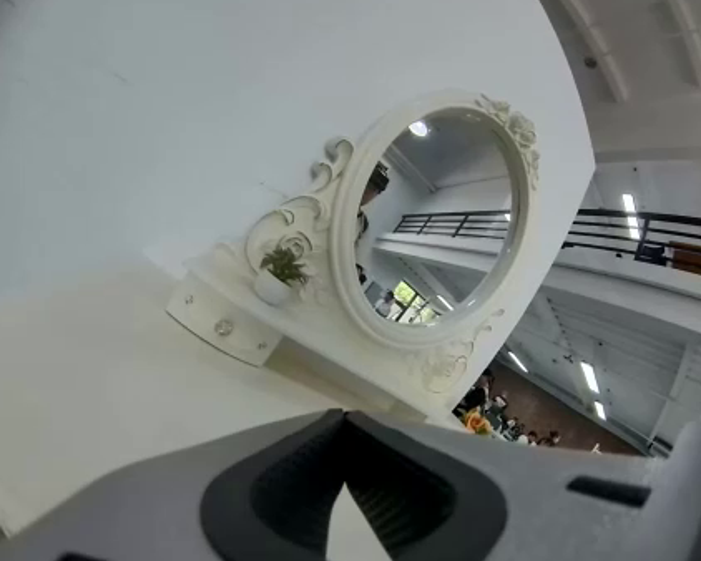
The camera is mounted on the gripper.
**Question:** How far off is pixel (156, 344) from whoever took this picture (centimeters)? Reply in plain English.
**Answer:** Pixel (156, 344) appears at a camera distance of 25.2 centimeters.

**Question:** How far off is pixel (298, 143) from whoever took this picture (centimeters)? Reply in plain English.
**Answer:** Pixel (298, 143) appears at a camera distance of 45.0 centimeters.

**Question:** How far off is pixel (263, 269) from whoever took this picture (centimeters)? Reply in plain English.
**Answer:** Pixel (263, 269) appears at a camera distance of 42.7 centimeters.

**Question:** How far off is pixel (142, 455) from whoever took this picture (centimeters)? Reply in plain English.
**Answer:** Pixel (142, 455) appears at a camera distance of 13.1 centimeters.

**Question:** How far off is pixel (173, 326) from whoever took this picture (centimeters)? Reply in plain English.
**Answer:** Pixel (173, 326) appears at a camera distance of 30.7 centimeters.

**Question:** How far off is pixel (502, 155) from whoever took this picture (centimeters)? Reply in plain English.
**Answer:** Pixel (502, 155) appears at a camera distance of 61.8 centimeters.

